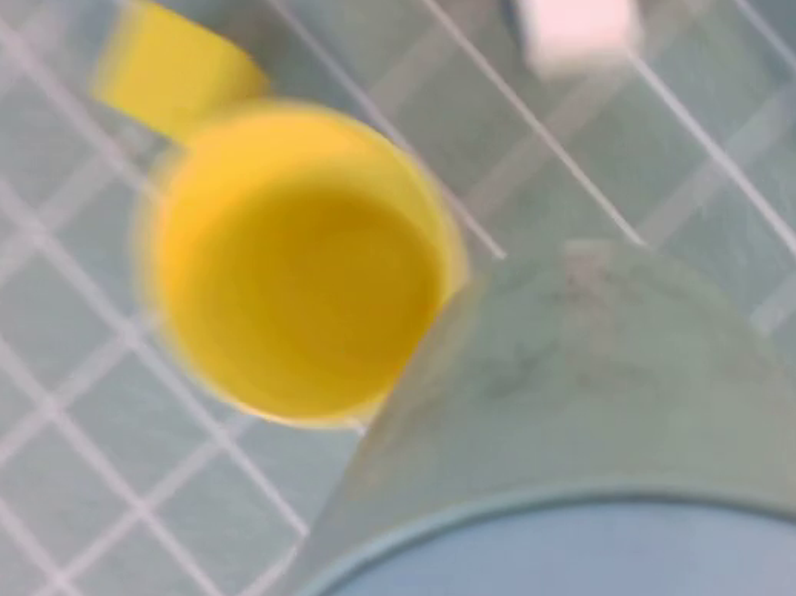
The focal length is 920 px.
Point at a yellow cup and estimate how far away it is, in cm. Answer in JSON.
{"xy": [294, 268], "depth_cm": 30.0}
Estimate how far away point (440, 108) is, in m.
0.319
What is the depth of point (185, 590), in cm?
32.6
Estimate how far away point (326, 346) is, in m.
0.302
